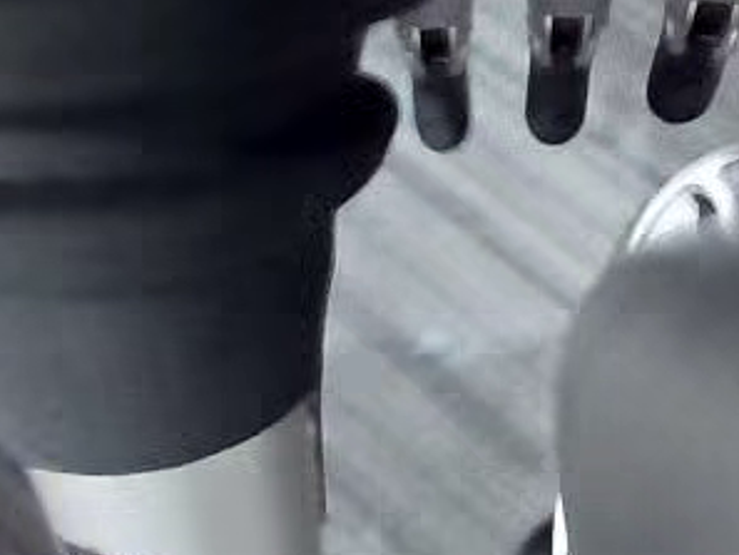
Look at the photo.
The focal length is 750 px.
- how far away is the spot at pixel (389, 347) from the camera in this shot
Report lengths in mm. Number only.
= 626
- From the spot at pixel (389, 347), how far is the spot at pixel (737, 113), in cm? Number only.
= 32.7
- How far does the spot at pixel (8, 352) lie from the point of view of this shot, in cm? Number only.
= 7.0
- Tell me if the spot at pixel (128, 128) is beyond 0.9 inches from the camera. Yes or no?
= yes
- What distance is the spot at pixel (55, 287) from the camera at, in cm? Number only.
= 6.4
